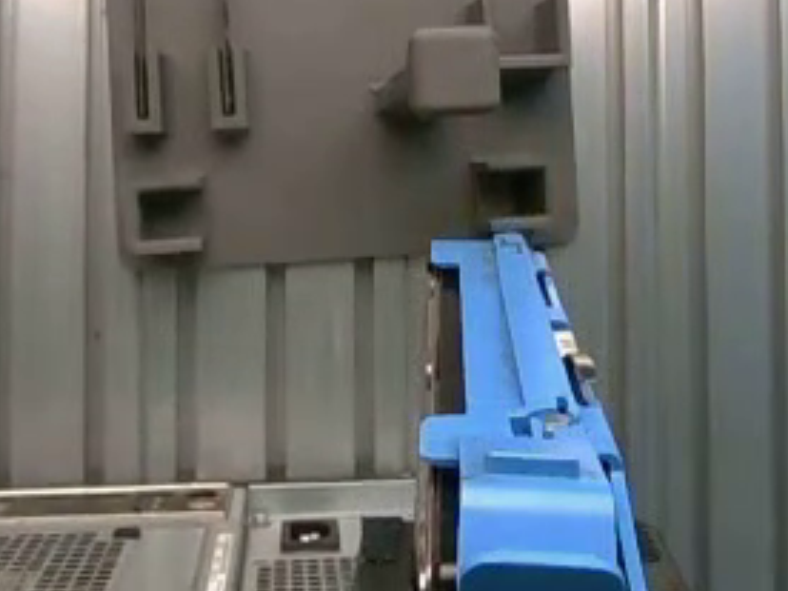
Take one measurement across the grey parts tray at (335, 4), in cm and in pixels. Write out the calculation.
Physical size ≈ 20.0 cm
Edge pixels: (110, 28), (564, 7)
Size in pixels = √((564 - 110)² + (28 - 7)²) = 454 px
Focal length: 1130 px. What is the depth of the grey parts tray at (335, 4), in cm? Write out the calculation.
Depth = focal length · physical size / size in pixels = 1130 · 20.0 / 454 = 49.8 cm
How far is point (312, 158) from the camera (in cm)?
50.9
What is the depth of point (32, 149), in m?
0.501
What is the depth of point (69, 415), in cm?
49.7
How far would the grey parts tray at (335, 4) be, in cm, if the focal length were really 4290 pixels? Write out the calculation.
Depth = focal length · physical size / size in pixels = 4290 · 20.0 / 454 = 189.0 cm
